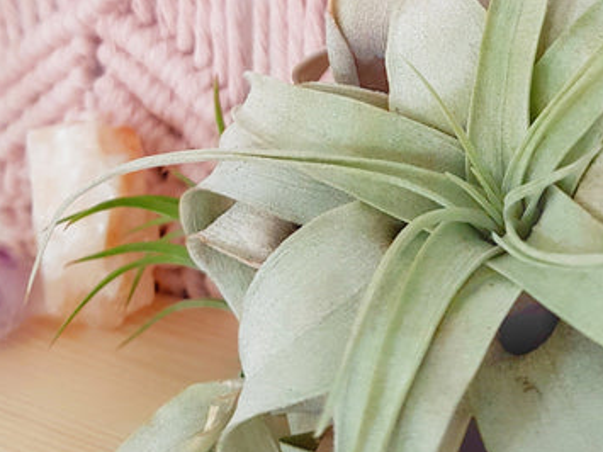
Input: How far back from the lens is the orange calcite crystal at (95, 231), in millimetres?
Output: It's roughly 497 mm from the lens.
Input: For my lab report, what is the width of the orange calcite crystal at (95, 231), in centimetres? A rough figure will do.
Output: Probably around 4 cm.
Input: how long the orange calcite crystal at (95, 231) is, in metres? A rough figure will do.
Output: It's about 0.06 m long.
